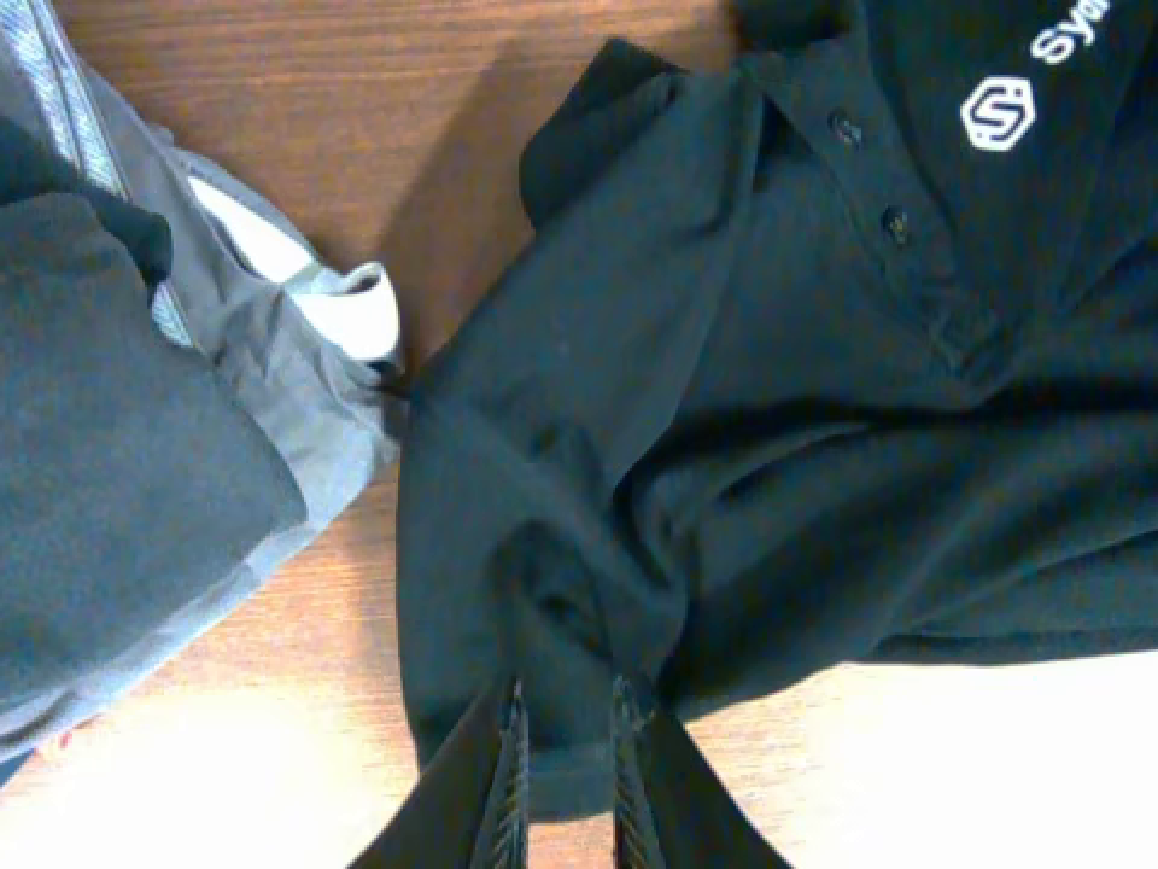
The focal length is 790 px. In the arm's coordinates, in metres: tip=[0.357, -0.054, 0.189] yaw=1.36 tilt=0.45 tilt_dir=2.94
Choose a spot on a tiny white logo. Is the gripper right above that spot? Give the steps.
Tiny white logo: at (999, 107)
Where the gripper would land: (577, 536)
Offset right in the picture: about 0.140 m
Offset up in the picture: about 0.143 m
Picture right, in the arm's axes = (cos(yaw), sin(yaw)) = (cos(1.36), sin(1.36)) = (0.209, 0.978)
Picture up, in the arm's axes = (-sin(yaw), cos(yaw)) = (-0.978, 0.209)
Move = offset right * picture right + offset up * picture up = 0.140 * (0.209, 0.978) + 0.143 * (-0.978, 0.209) = (-0.111, 0.167) m
Target = tip + move = (0.357, -0.054) + (-0.111, 0.167) = (0.246, 0.113) m
Distance to move = sqrt((-0.111)^2 + 0.167^2) = 0.201 m
Lined up (within 0.02 m)? 0.201 >= 0.02, so no
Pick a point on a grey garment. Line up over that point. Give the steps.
Grey garment: at (310, 394)
Where the gripper would land: (577, 536)
Offset right in the picture: about -0.089 m
Offset up in the picture: about 0.046 m
Picture right, in the arm's axes = (cos(yaw), sin(yaw)) = (cos(1.36), sin(1.36)) = (0.209, 0.978)
Picture up, in the arm's axes = (-sin(yaw), cos(yaw)) = (-0.978, 0.209)
Move = offset right * picture right + offset up * picture up = -0.089 * (0.209, 0.978) + 0.046 * (-0.978, 0.209) = (-0.064, -0.077) m
Target = tip + move = (0.357, -0.054) + (-0.064, -0.077) = (0.293, -0.131) m
Distance to move = sqrt((-0.064)^2 + (-0.077)^2) = 0.100 m
Already lined up (within 0.02 m)? 0.100 >= 0.02, so no
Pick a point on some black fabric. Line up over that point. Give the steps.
Black fabric: at (881, 397)
Where the gripper would land: (577, 536)
Offset right in the picture: about 0.107 m
Offset up in the picture: about 0.048 m
Picture right, in the arm's axes = (cos(yaw), sin(yaw)) = (cos(1.36), sin(1.36)) = (0.209, 0.978)
Picture up, in the arm's axes = (-sin(yaw), cos(yaw)) = (-0.978, 0.209)
Move = offset right * picture right + offset up * picture up = 0.107 * (0.209, 0.978) + 0.048 * (-0.978, 0.209) = (-0.025, 0.115) m
Target = tip + move = (0.357, -0.054) + (-0.025, 0.115) = (0.332, 0.061) m
Distance to move = sqrt((-0.025)^2 + 0.115^2) = 0.118 m
Already lined up (within 0.02 m)? 0.118 >= 0.02, so no
